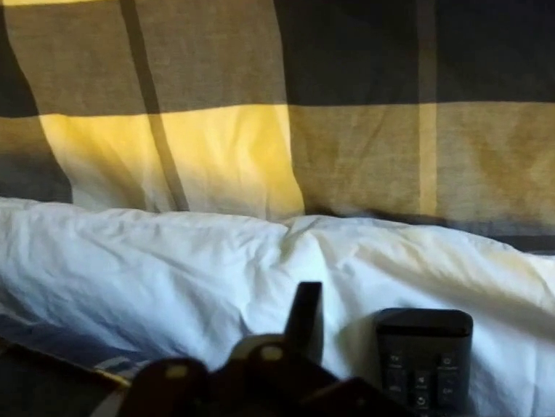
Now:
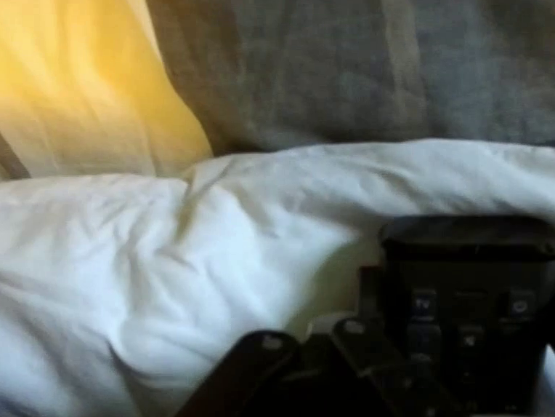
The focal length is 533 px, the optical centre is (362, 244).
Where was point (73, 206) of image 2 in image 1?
[222, 232]
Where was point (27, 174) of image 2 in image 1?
[188, 206]
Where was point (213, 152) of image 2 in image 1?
[305, 211]
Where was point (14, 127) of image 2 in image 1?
[190, 179]
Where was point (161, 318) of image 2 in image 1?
[270, 304]
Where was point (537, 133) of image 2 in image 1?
[498, 230]
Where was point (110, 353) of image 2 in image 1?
[240, 320]
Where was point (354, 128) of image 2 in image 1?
[393, 212]
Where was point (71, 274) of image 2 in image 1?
[222, 272]
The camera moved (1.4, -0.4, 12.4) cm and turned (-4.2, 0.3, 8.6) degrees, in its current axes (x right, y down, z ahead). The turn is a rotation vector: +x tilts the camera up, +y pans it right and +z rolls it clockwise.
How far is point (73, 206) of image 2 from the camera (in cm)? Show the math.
In image 1: (222, 232)
Lens distortion: small
With the camera's turn undone = (222, 232) rotated by (4.2, -0.3, -8.6) degrees = (215, 214)
Parallax in x = 215 − 73 = 142 px
Pixels from centre = 215 − 362 = -147 px
Depth = (focal length × move right − pixels from centre × move ahead) / parallax = (533 × 1.4 − (-147) × 12.4) / 142 = (746.2 − (-1822.8)) / 142 = 2569 / 142 = 18.1 cm
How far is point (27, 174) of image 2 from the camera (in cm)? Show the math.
In image 1: (188, 206)
Lens distortion: small
With the camera's turn undone = (188, 206) rotated by (4.2, -0.3, -8.6) degrees = (177, 193)
Parallax in x = 177 − 27 = 150 px
Pixels from centre = 177 − 362 = -185 px
Depth = (focal length × move right − pixels from centre × move ahead) / parallax = (533 × 1.4 − (-185) × 12.4) / 150 = (746.2 − (-2294)) / 150 = 3040.2 / 150 = 20.3 cm
